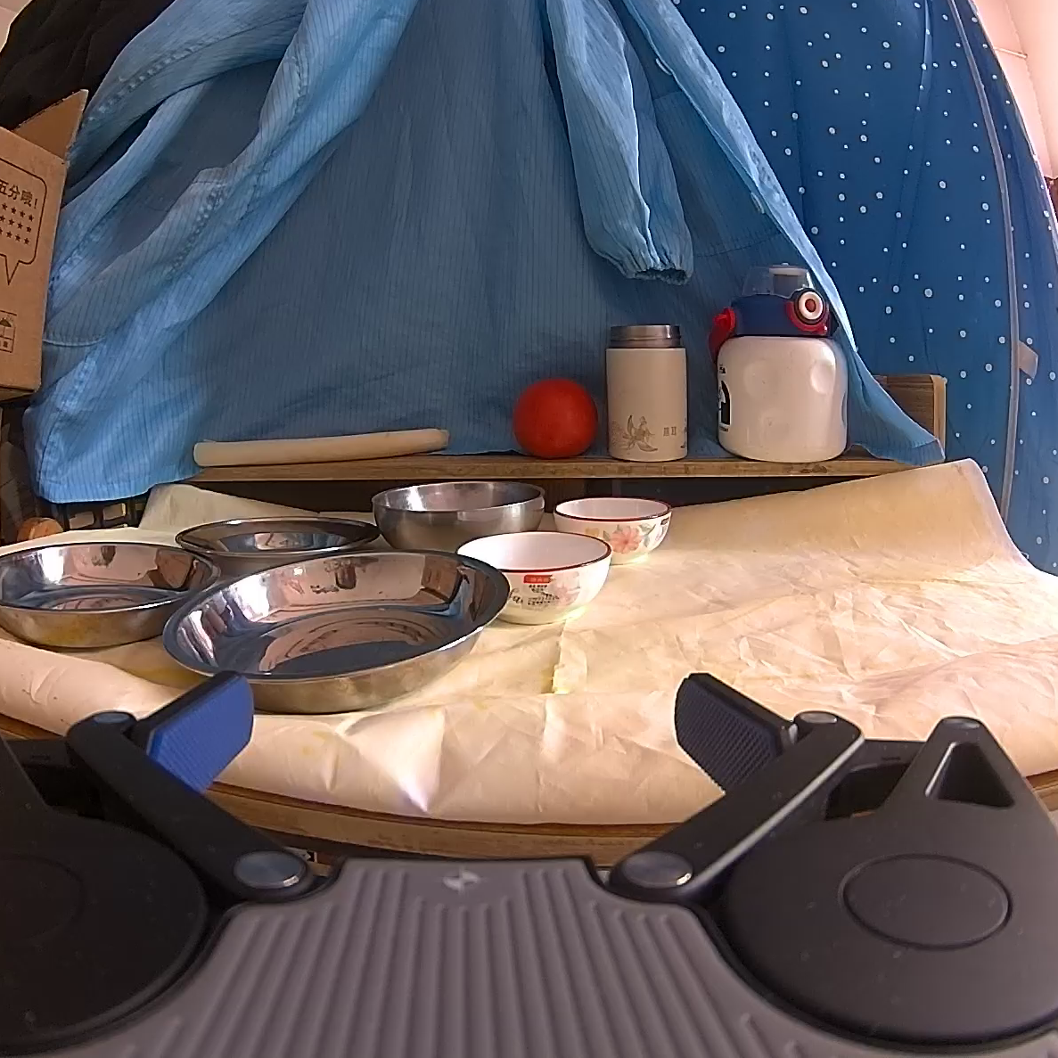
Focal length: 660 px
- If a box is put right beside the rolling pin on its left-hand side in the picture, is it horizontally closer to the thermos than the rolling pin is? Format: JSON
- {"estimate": "no"}
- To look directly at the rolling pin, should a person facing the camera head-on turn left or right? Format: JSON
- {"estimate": "right"}
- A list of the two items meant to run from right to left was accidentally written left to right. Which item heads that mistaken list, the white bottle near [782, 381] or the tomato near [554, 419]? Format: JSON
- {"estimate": "the tomato"}
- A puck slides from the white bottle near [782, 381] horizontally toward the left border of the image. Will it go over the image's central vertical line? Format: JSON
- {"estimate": "yes"}
